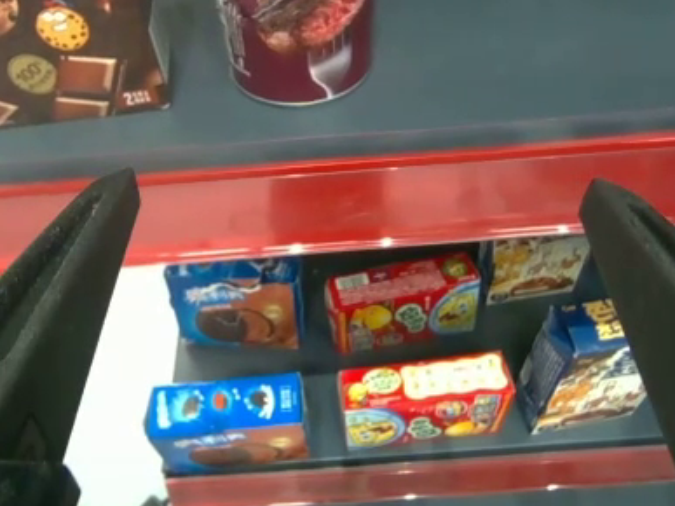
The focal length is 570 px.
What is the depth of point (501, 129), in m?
0.24
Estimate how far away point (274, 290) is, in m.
0.59
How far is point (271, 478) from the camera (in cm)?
55.7
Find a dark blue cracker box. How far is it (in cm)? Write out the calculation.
Pixel: (222, 426)
Endpoints: (147, 433), (302, 418)
Span in pixels = √((302 - 147)² + (433 - 418)²) = 156 px
Actual span ≈ 13.4 cm
Distance from the camera = focal length × actual span / span in pixels = 570 × 13.4 / 156 = 49.0 cm
